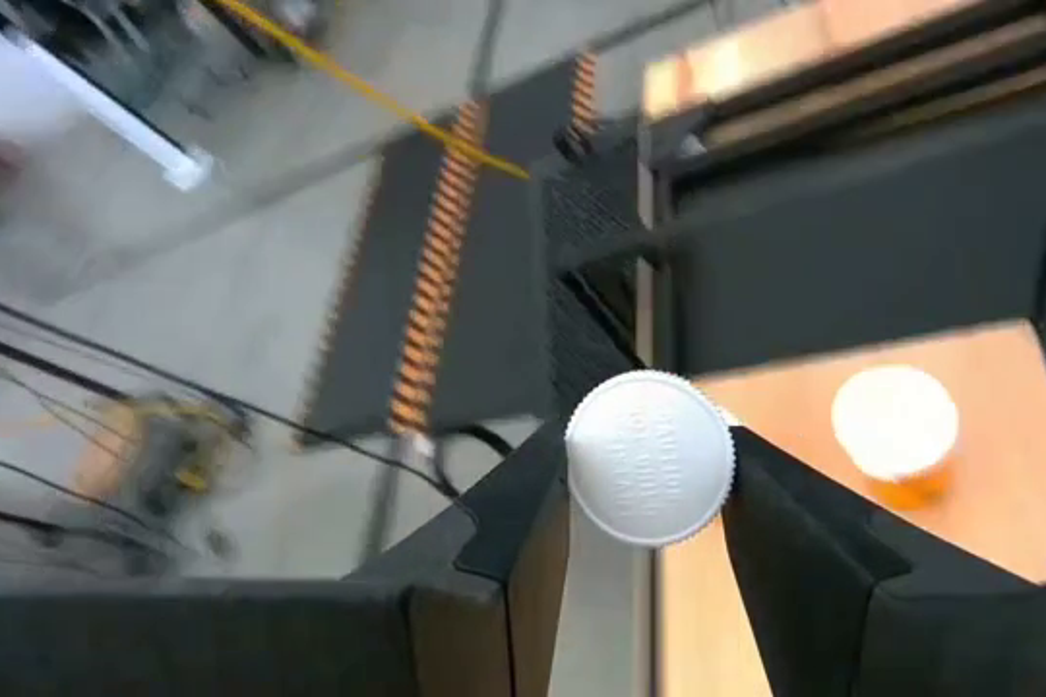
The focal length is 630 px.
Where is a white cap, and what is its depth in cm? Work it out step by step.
Position in the image: (646, 455)
Endpoints: (581, 401), (715, 515)
Size in the image = √((715 - 581)² + (515 - 401)²) = 176 px
Actual size ≈ 2.7 cm
Distance = focal length · actual size / size in the image = 630 · 2.7 / 176 = 9.7 cm
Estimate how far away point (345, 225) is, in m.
2.557
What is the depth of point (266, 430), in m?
2.114
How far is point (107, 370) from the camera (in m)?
2.719
